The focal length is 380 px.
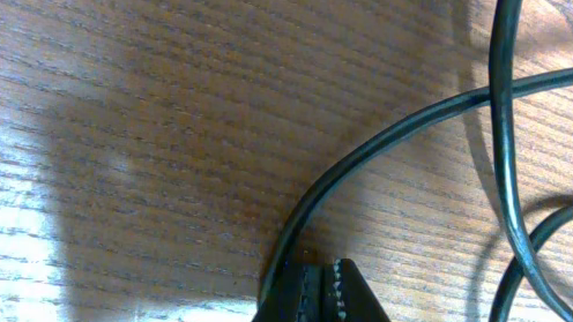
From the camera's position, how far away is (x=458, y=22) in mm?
90

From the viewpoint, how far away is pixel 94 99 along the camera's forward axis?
7.8 cm

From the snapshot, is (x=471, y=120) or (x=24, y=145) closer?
(x=24, y=145)

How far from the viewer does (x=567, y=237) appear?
11.7 centimetres

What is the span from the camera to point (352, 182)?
0.095 m

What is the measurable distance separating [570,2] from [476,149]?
4.8cm

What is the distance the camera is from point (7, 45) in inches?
2.86

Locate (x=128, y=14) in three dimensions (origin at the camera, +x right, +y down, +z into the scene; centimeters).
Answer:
(-3.1, -2.9, 7.5)

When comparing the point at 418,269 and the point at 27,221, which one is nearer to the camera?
the point at 27,221

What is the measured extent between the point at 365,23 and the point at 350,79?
1.3 cm

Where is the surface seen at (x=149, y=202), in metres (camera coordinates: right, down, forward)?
(-0.030, 0.009, 0.085)

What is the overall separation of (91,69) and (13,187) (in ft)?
0.093

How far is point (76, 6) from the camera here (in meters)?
0.073

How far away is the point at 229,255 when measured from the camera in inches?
3.64

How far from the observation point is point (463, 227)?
0.106 m

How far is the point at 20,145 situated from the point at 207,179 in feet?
0.119

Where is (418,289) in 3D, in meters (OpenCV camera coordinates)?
(0.039, 0.038, 0.108)

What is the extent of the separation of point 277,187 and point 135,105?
0.036 meters

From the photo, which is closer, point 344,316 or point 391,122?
point 344,316

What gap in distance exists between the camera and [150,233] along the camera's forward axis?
0.286 ft

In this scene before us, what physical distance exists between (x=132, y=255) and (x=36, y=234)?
0.019 metres
